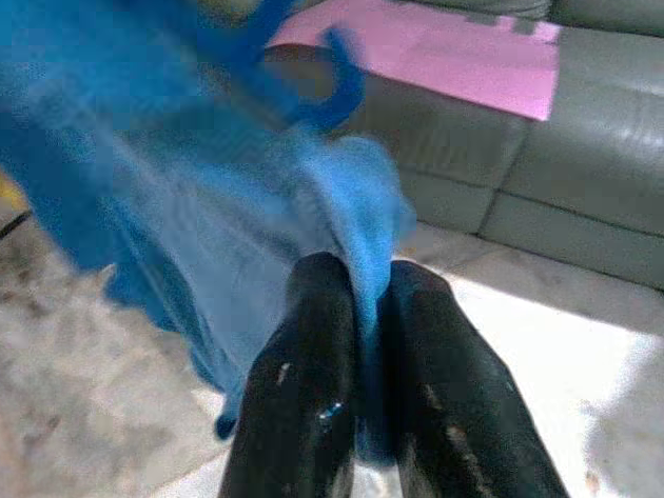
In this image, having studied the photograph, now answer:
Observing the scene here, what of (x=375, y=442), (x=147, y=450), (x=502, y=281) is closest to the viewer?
(x=375, y=442)

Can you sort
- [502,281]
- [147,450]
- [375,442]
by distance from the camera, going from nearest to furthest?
[375,442]
[147,450]
[502,281]

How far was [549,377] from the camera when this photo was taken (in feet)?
2.756

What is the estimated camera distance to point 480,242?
1055 mm

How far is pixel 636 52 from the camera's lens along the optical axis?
873mm

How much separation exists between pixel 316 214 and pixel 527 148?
2.643 feet

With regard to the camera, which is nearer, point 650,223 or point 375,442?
point 375,442

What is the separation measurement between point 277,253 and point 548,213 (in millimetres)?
897

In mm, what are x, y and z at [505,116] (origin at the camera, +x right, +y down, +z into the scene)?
(307, -235, 746)

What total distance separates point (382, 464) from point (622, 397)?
959 millimetres

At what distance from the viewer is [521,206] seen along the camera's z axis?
2.911 feet

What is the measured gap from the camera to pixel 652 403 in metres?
0.804

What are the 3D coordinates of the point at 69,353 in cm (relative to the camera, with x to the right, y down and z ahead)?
(-54.0, 21.4, 87.3)

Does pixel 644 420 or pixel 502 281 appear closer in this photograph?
pixel 644 420

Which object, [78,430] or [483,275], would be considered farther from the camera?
[483,275]

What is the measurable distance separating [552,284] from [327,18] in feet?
2.505

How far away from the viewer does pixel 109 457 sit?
0.750m

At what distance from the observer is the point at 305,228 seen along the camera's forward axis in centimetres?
9.6

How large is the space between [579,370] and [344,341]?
0.953m

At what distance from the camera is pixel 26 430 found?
78.5 cm

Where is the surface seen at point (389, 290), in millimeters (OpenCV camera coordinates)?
(10, 7, 77)

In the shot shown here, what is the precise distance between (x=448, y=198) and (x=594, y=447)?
544 mm

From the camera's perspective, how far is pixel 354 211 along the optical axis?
0.262ft
